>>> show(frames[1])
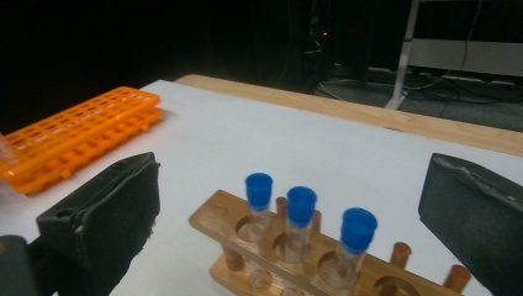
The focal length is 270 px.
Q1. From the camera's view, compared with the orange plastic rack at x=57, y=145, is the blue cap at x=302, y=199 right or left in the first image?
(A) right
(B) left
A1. A

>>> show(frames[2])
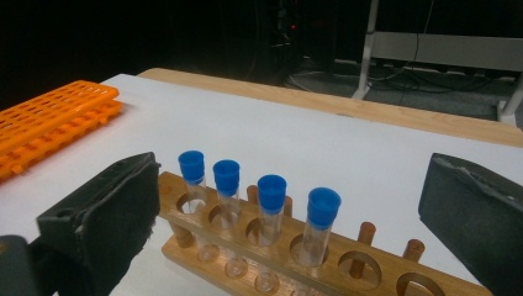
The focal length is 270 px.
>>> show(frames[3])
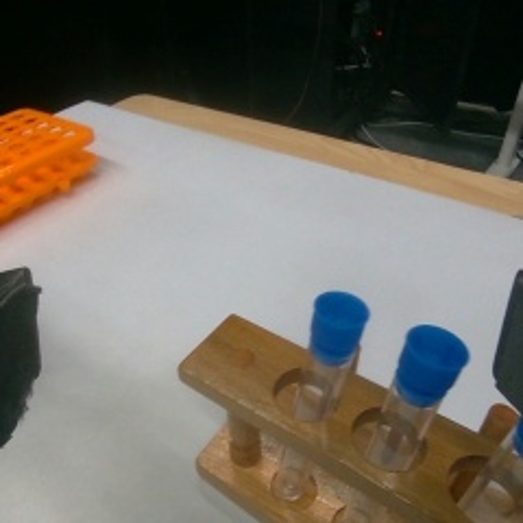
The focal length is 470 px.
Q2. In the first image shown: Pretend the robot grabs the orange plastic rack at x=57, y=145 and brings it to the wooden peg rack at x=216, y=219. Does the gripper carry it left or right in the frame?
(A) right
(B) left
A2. A

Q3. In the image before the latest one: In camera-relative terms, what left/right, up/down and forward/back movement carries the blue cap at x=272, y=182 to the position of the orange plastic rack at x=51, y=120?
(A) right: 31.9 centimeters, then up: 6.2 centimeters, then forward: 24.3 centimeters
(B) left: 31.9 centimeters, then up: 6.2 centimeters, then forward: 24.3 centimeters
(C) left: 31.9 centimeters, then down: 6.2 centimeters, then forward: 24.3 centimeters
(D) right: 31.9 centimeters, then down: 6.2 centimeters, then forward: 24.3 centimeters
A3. B

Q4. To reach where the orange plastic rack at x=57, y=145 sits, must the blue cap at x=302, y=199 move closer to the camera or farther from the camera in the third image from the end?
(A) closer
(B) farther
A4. B

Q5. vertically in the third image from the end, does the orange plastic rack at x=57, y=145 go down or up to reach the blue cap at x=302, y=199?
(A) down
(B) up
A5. A

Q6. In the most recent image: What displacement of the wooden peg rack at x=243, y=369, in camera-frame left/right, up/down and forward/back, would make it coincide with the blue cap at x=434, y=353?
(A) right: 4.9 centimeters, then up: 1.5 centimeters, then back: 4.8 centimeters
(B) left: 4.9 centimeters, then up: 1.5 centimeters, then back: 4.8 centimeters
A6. A

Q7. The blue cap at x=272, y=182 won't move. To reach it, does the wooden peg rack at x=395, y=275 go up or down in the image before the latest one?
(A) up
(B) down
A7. A

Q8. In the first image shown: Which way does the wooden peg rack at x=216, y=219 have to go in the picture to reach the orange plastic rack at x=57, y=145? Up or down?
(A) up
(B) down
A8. A

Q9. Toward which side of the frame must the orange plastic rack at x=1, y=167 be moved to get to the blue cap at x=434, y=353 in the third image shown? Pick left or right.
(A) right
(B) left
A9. A

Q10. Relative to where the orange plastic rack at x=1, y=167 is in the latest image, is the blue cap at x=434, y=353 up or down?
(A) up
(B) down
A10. B

